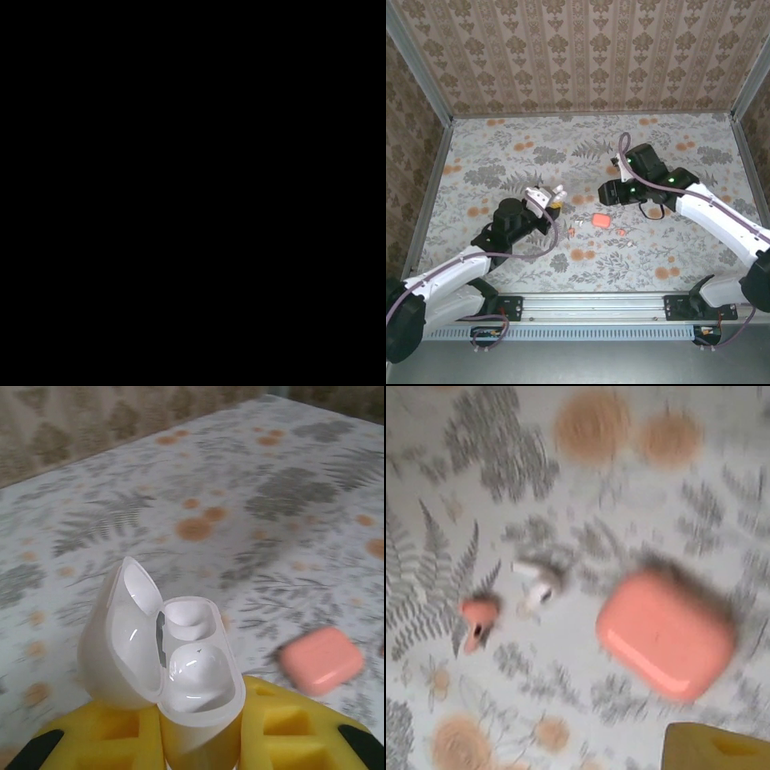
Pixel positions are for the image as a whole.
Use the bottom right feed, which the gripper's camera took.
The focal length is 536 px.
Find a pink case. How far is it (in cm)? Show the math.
Pixel: (665, 632)
Edges: (613, 592), (717, 675)
Apparent size = √((717 - 613)² + (675 - 592)²) = 133 px
True size ≈ 5.7 cm
Distance = focal length · true size / apparent size = 536 · 5.7 / 133 = 23.0 cm
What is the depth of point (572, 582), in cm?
28.1
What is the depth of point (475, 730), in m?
0.300
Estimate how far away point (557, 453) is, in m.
0.291
